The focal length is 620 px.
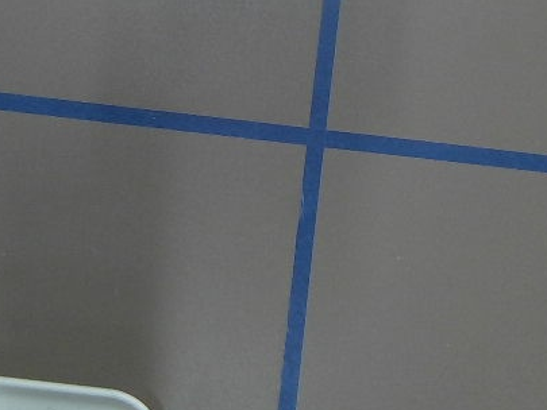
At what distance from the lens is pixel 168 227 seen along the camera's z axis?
0.351m

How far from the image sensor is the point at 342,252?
36.2 centimetres

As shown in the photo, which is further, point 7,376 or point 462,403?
point 462,403

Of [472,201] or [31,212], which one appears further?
[472,201]

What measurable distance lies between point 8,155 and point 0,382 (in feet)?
0.407

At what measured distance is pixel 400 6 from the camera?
0.361 metres

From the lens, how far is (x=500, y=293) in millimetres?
373

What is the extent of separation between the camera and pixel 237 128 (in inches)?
13.92

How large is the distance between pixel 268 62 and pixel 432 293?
16.2cm

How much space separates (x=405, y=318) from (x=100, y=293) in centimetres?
17.3

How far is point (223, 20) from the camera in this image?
0.351 metres

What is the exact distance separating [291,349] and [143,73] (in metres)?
0.178

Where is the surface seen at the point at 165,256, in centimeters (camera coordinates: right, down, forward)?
(-6.1, 2.9, 35.1)

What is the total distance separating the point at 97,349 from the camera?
1.144ft

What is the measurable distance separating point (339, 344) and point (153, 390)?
108 millimetres

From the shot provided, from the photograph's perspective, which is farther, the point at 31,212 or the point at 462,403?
the point at 462,403

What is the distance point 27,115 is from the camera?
340 mm

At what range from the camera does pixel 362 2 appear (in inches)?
14.13

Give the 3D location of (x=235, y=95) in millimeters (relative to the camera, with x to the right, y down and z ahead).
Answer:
(-22, -63, 353)

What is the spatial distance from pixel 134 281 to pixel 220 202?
66 millimetres

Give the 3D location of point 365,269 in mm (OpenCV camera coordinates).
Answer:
(52, 36, 364)
